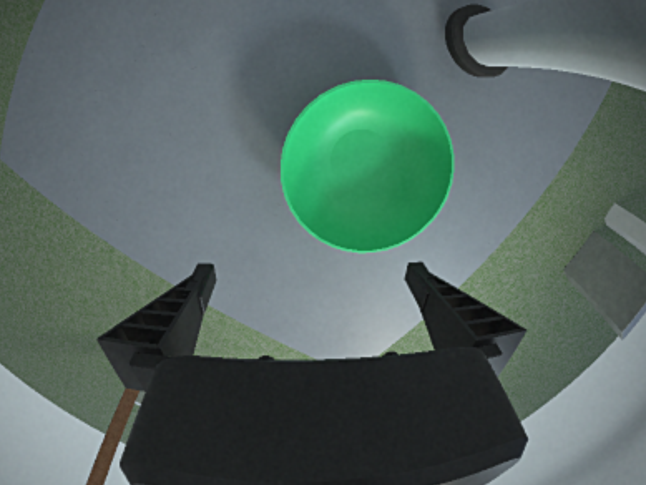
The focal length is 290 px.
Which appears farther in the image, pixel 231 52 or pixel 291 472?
pixel 231 52

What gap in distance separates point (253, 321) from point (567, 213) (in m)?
1.88

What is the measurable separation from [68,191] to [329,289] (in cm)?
41.3

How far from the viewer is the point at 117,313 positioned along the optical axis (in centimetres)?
146.1

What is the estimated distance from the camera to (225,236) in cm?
35.9

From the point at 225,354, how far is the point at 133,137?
1.65 m

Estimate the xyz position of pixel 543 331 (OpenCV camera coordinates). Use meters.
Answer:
(1.859, 0.728, 1.884)

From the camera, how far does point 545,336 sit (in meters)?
1.93

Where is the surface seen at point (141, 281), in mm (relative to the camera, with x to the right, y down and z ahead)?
(-971, 218, 1356)

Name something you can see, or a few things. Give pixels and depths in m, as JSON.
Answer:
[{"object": "bowl", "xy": [367, 166], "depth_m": 0.326}]

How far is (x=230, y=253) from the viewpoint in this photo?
37.1 centimetres

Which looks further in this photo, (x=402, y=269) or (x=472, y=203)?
(x=402, y=269)

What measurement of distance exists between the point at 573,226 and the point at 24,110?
7.801 ft

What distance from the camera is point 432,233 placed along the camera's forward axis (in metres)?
0.38

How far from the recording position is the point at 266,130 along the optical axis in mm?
300

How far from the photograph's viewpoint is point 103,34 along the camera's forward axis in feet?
0.70

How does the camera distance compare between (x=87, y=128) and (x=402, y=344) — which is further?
(x=402, y=344)

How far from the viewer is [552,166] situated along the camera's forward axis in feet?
1.12
